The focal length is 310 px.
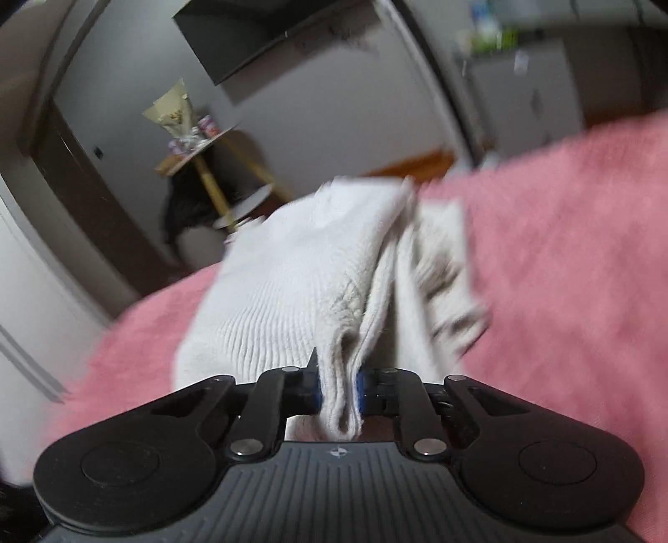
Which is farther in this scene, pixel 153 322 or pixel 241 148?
pixel 241 148

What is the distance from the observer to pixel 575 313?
132 mm

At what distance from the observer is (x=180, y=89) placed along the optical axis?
4.097 ft

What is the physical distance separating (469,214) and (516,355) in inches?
5.77

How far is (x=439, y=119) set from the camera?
138.8 cm

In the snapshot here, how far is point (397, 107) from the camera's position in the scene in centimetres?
139.2

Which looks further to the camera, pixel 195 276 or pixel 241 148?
pixel 241 148

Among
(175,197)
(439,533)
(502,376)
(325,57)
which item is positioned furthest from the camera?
(175,197)

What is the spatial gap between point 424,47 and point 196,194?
4.663 ft

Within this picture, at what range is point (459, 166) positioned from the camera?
128.2 cm

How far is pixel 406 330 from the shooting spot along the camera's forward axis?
0.14 metres

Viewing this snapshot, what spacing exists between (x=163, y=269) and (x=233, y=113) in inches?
62.58

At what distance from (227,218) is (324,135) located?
0.69 m

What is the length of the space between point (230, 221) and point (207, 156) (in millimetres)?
494

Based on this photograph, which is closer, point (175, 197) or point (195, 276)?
point (195, 276)

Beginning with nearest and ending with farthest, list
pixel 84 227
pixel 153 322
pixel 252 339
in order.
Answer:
pixel 252 339
pixel 153 322
pixel 84 227

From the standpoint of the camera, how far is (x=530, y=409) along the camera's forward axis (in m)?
0.06

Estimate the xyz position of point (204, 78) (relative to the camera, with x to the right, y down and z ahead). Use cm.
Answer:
(-75.6, -116.4, 138.1)

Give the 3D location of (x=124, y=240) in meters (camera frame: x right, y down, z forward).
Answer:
(-1.930, -0.384, 2.328)

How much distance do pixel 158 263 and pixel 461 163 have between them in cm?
247.3

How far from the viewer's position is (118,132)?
1.64 metres

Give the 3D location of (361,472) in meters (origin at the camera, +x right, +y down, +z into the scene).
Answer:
(0.004, 0.035, 0.050)

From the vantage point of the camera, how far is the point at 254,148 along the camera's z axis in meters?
1.67
